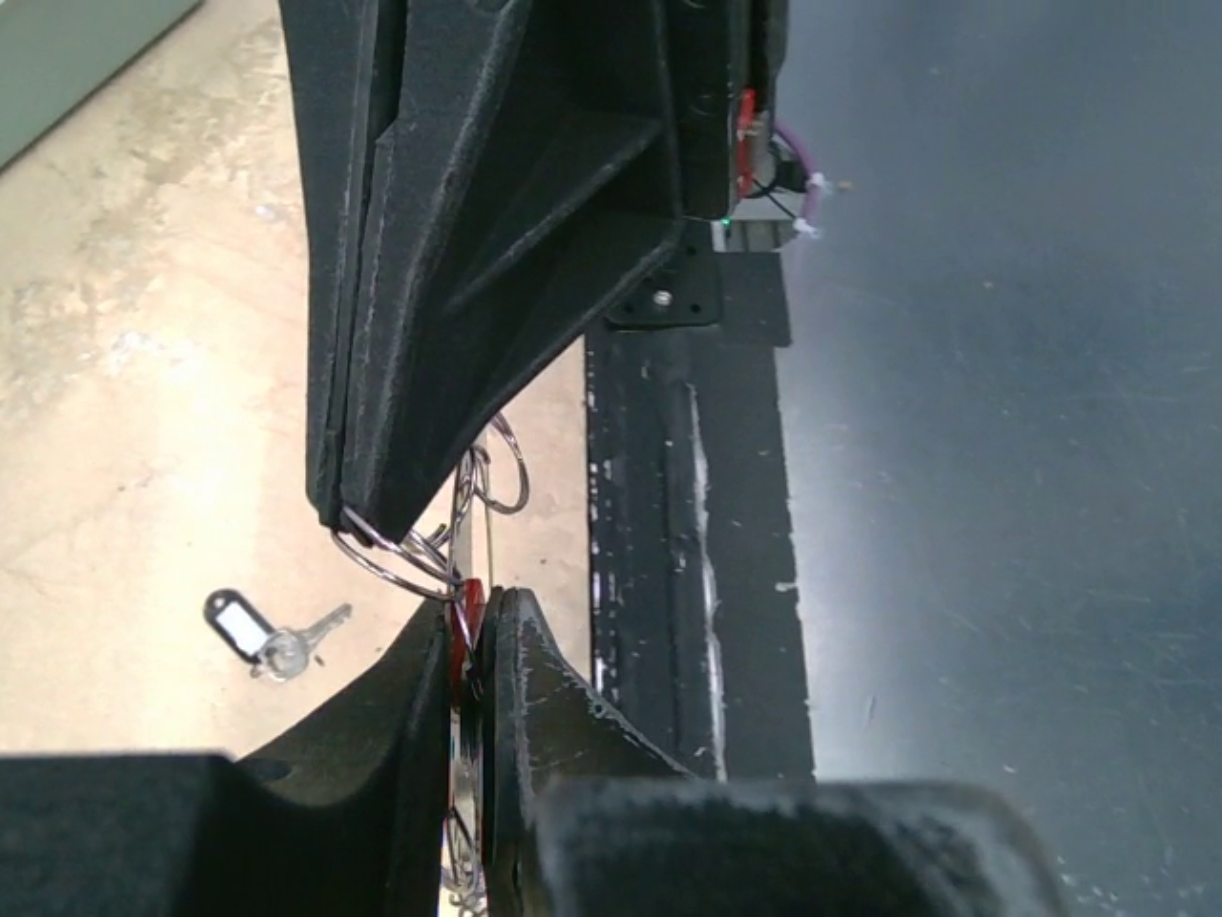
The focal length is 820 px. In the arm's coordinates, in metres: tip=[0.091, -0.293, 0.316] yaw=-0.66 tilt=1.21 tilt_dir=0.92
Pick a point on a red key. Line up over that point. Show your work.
Red key: at (470, 612)
Going straight down, the gripper lands at: (527, 717)
Gap right in the image ~ -0.001 m
Gap up in the image ~ -0.005 m (measured parallel to the ground, though from here the point appears above the landing spot)
Image right, in the arm's axes = (cos(yaw), sin(yaw)) = (cos(-0.66), sin(-0.66)) = (0.790, -0.613)
Image up, in the arm's axes = (-sin(yaw), cos(yaw)) = (0.613, 0.790)
Move = gap right * image right + gap up * image up = -0.001 * (0.790, -0.613) + (-0.005) * (0.613, 0.790) = (-0.004, -0.003) m
Target = tip + move = (0.091, -0.293) + (-0.004, -0.003) = (0.087, -0.296) m
Distance to move = sqrt((-0.004)**2 + (-0.003)**2) = 0.005 m
Lined up before moving (within 0.02 m)? 0.005 < 0.02, so yes
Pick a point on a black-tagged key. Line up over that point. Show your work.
Black-tagged key: at (251, 627)
Going straight down, the gripper lands at: (527, 717)
Gap right in the image ~ -0.150 m
Gap up in the image ~ 0.046 m
Image right, in the arm's axes = (cos(yaw), sin(yaw)) = (cos(-0.66), sin(-0.66)) = (0.790, -0.613)
Image up, in the arm's axes = (-sin(yaw), cos(yaw)) = (0.613, 0.790)
Move = gap right * image right + gap up * image up = -0.150 * (0.790, -0.613) + 0.046 * (0.613, 0.790) = (-0.090, 0.128) m
Target = tip + move = (0.091, -0.293) + (-0.090, 0.128) = (0.001, -0.165) m
Distance to move = sqrt((-0.090)**2 + 0.128**2) = 0.156 m
Lined up before moving (within 0.02 m)? 0.156 >= 0.02, so no
